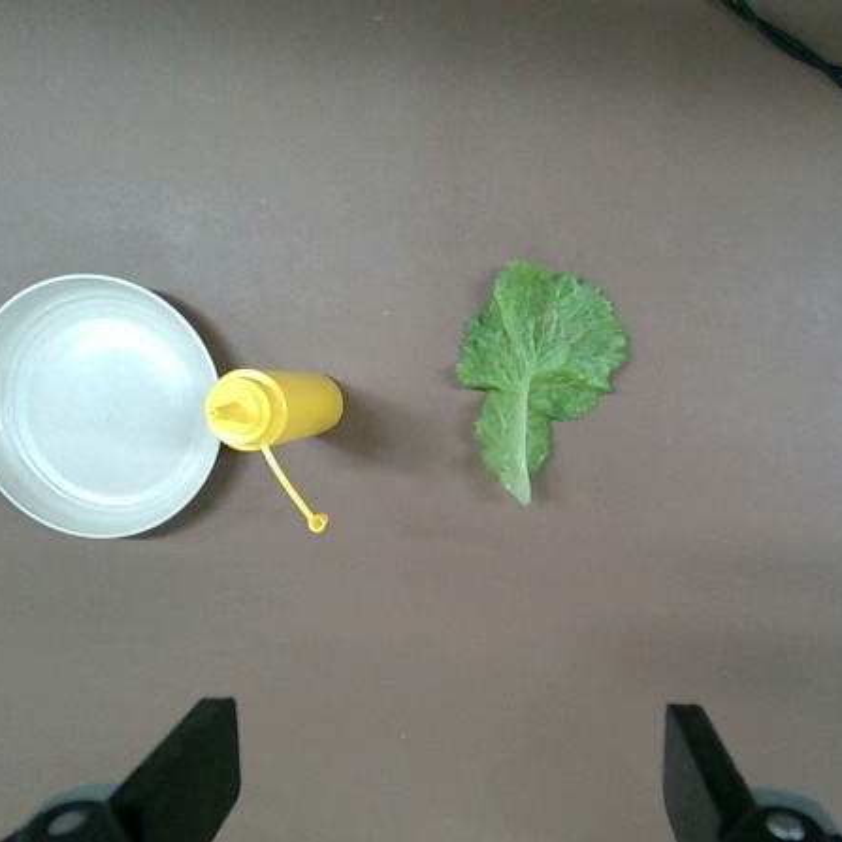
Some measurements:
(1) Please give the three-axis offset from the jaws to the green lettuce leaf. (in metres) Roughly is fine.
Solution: Looks like 0.04 m right, 0.09 m up and 0.38 m forward.
